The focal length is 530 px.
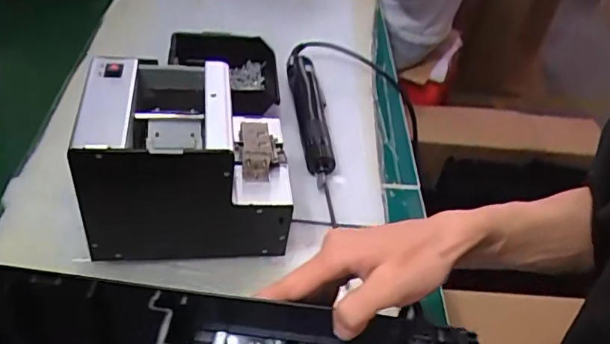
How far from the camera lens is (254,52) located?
68.9cm

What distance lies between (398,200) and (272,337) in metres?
0.286

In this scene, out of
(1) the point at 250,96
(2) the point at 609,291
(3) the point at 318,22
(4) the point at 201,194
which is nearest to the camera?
(2) the point at 609,291

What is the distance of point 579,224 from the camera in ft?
1.379

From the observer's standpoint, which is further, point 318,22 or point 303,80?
point 318,22

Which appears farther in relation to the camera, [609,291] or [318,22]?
[318,22]

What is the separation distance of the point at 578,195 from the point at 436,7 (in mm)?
928

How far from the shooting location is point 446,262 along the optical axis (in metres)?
0.340

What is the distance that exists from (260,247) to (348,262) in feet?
0.628

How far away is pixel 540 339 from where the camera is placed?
879 millimetres

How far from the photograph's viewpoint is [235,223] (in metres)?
0.473

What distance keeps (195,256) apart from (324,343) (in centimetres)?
18.7

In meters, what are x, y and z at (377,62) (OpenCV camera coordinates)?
(0.107, -0.163, 0.783)

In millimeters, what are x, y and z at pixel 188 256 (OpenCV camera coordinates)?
(-109, 80, 493)

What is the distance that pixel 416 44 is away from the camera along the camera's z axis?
130.1 centimetres

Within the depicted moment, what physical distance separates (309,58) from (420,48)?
0.656m

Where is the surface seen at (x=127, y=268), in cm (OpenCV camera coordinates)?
(-16.5, 8.9, 48.8)

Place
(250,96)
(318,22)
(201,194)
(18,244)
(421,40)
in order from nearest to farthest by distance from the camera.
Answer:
(201,194), (18,244), (250,96), (318,22), (421,40)

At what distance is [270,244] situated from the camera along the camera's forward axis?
504 millimetres

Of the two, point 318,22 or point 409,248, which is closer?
point 409,248

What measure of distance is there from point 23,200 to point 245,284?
0.247m

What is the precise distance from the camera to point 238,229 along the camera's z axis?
480 millimetres

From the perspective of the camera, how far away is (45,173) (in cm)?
56.2
